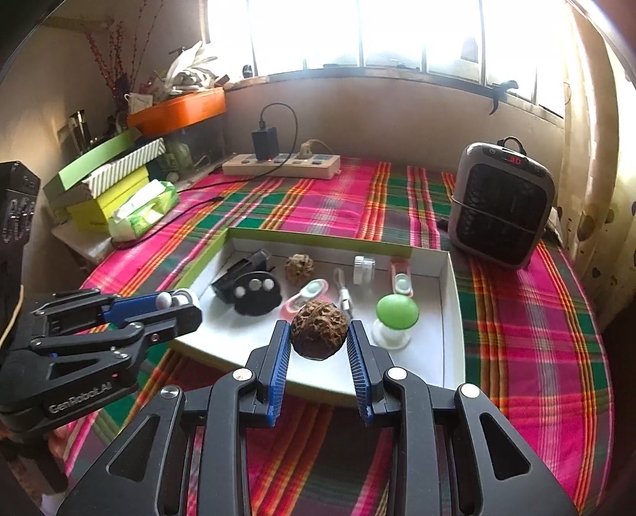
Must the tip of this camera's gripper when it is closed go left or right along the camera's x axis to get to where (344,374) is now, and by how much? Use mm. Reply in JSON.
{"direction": "right", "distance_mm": 20}

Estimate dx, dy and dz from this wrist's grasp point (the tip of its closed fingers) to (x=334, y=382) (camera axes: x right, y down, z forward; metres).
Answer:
(0.013, 0.049, 0.038)

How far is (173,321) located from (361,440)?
5.61 inches

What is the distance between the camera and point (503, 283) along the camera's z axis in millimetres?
221

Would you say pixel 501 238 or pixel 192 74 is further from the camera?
pixel 192 74

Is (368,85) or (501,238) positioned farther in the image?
(368,85)

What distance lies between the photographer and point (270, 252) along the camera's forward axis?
273 millimetres

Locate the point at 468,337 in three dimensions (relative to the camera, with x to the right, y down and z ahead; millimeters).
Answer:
(135, 64, 181)

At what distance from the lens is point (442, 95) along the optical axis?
37.4 centimetres

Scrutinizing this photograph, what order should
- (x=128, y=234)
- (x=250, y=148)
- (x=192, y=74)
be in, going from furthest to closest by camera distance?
(x=250, y=148)
(x=192, y=74)
(x=128, y=234)

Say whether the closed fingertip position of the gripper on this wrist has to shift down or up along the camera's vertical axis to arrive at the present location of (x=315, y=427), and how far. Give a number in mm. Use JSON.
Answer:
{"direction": "down", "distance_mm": 75}

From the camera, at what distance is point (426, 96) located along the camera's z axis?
0.39 m

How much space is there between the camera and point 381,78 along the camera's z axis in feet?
1.32

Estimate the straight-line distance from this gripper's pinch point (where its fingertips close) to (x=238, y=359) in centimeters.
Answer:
9.4

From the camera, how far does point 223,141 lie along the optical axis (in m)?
0.60

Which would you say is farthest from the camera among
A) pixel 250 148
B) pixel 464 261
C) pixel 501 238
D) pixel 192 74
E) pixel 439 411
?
pixel 250 148

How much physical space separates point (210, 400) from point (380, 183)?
0.42m

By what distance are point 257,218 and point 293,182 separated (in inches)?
5.09

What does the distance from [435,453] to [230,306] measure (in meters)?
0.21

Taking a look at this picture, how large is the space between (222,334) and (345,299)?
113 mm

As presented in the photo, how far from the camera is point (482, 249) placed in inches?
9.21

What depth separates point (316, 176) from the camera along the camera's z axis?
1.415 ft

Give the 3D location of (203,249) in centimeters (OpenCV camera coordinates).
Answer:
(-14.9, -2.1, 29.8)

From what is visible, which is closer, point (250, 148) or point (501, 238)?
point (501, 238)

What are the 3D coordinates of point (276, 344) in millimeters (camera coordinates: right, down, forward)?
(-17, 33, 98)

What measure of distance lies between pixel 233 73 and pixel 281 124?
8.57 inches

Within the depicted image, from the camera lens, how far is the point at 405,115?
436mm
